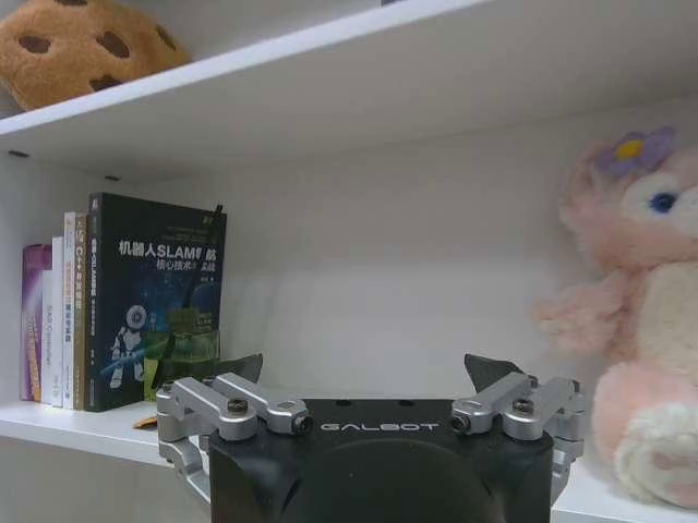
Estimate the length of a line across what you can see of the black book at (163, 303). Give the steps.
Real size: about 18.7 cm
Edges: (87, 301), (220, 306)
Apparent size = sqrt((220 - 87)^2 + (306 - 301)^2) = 133 px
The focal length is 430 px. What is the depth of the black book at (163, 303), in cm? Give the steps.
Distance = focal length * real size / apparent size = 430 * 18.7 / 133 = 60.5 cm
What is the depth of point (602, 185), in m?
0.385
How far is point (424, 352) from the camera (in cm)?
52.7
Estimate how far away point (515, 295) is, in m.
0.485
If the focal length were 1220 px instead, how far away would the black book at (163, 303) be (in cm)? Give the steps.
Distance = focal length * real size / apparent size = 1220 * 18.7 / 133 = 171.5 cm
